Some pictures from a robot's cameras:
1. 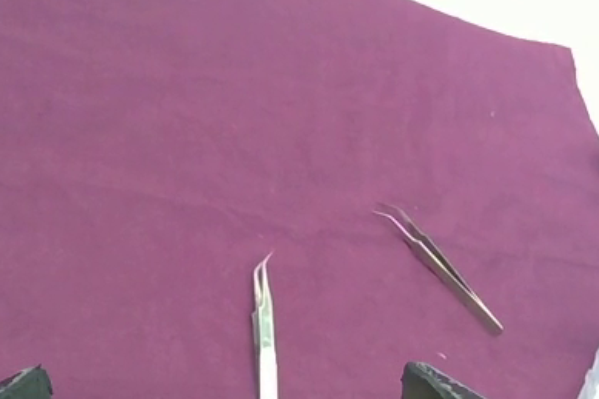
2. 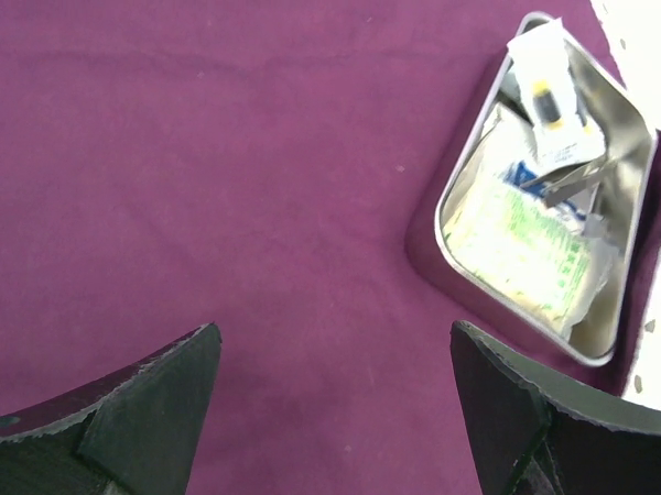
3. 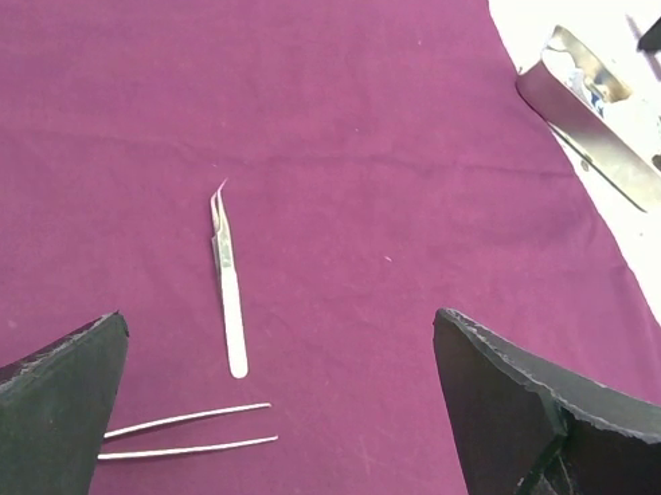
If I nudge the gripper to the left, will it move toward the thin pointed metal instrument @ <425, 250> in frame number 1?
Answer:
no
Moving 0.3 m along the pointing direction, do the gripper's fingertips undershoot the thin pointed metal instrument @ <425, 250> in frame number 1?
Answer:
no
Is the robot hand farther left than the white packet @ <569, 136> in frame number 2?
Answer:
yes
